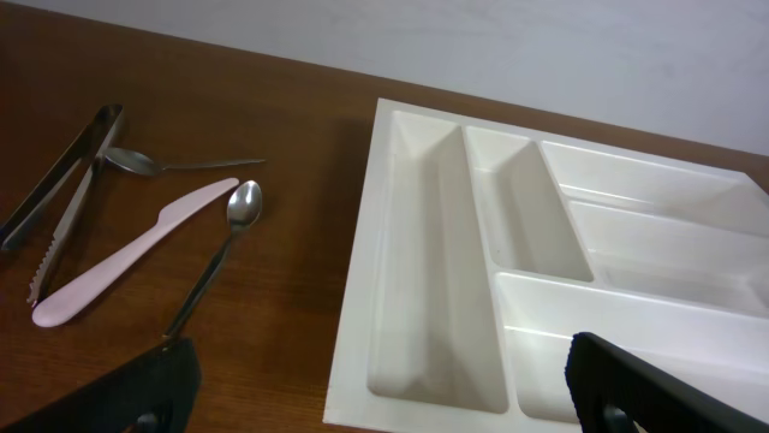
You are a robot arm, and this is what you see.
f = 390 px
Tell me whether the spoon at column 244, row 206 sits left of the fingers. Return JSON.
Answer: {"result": true}
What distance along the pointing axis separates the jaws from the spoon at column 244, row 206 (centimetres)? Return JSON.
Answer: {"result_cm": 20.9}
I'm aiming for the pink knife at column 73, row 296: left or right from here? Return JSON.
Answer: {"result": "left"}
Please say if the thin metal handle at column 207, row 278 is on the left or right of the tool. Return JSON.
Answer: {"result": "left"}
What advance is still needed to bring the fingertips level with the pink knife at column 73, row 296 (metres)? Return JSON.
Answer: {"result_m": 0.118}
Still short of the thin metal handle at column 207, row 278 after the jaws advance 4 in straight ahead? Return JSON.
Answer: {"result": true}
